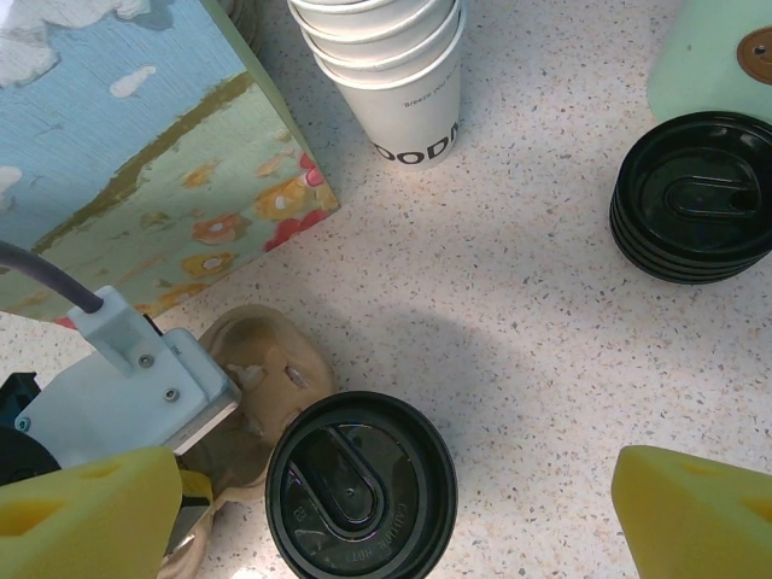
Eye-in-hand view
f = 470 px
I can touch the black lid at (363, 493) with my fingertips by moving 1 centimetre to the left, 9 centimetres down and 7 centimetres forward.
